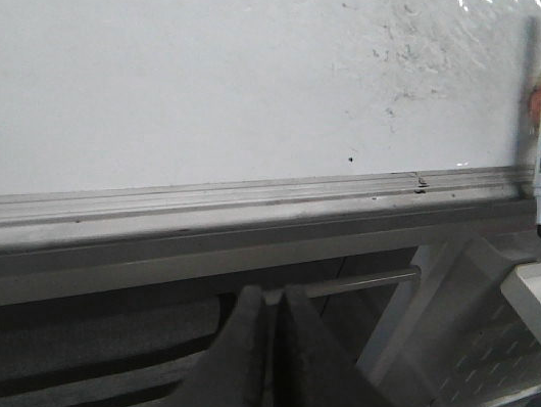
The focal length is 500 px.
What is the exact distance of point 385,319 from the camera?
41.9 centimetres

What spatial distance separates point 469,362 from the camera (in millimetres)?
573

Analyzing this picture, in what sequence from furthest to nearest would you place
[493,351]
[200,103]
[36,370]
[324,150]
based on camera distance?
[493,351]
[36,370]
[324,150]
[200,103]

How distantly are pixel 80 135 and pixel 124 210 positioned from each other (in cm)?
3.2

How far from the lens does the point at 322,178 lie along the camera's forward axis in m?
0.233

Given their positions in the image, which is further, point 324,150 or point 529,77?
point 529,77

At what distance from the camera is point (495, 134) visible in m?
0.282

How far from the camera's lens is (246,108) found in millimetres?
217

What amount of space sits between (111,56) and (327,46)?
98 millimetres

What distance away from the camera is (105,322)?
28.0cm

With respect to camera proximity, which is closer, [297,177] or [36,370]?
[297,177]

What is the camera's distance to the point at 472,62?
273mm

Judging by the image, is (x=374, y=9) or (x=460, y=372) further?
(x=460, y=372)

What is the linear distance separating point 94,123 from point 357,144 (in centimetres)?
12.0

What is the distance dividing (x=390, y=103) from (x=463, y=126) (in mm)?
50

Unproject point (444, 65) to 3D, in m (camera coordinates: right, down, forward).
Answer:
(0.092, -0.073, 0.265)

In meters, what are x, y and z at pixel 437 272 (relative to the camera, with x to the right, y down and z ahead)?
(0.128, 0.053, 0.389)

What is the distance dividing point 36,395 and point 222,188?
185mm

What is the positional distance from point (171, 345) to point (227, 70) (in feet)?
0.600

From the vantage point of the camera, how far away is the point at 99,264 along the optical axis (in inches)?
7.77

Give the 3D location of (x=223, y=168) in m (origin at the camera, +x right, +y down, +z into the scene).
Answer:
(-0.020, -0.015, 0.213)

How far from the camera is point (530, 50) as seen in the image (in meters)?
0.292

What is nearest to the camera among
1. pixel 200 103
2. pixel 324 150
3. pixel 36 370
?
pixel 200 103
